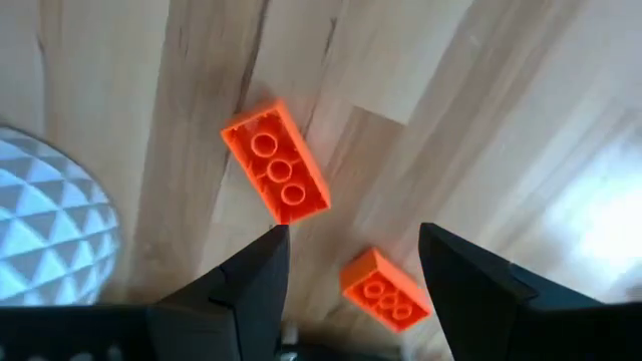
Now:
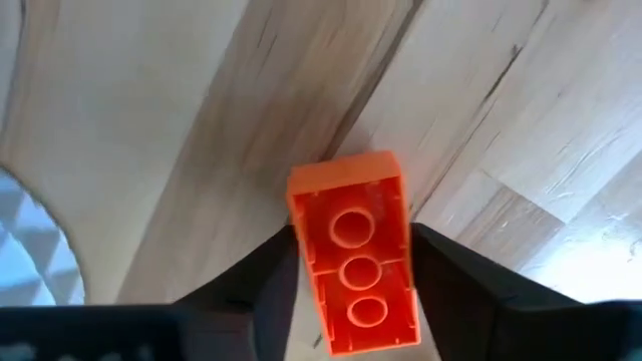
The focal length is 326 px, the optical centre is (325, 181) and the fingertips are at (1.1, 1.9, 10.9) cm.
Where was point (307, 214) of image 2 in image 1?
[235, 141]
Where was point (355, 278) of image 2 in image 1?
[278, 175]
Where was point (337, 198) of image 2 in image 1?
[249, 129]
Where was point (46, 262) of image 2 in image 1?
[90, 198]
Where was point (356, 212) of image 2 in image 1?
[263, 135]
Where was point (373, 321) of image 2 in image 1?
[298, 200]
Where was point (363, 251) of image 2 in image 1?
[276, 157]
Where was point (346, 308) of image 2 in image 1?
[280, 195]
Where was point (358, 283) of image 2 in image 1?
[281, 177]
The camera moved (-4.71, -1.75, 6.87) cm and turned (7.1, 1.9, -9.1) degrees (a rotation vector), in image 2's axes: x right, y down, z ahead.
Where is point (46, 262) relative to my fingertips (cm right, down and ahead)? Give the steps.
In image 1: (90, 198)
Lens distortion: small
Corrected for the turn = (90, 198) rotated by (-7.1, -1.9, 9.1) degrees = (68, 200)
Shift in y = 200 − 262 = -62 px
Pixels from centre = 200 − 181 = 19 px
Depth = (focal length × move down − pixels from centre × move ahead) / shift = (326 × (-1.75) − 19 × 6.87) / (-62) = (-570.5 − 130.53) / (-62) = -701.03 / (-62) = 11.3 cm
Right of the camera = (x − centre x) × depth / focal length = (46 − 325) × 11.3 / 326 = -9.7 cm
Down from the camera = (y − centre y) × depth / focal length = (262 − 181) × 11.3 / 326 = 2.8 cm
Offset = (right, down, depth) − fingertips = (-9.7, 2.8, 11.3) − (1.1, 1.9, 10.9) = (-10.8, 0.9, 0.4) cm
If I closed now, would that point be between the fingertips? no
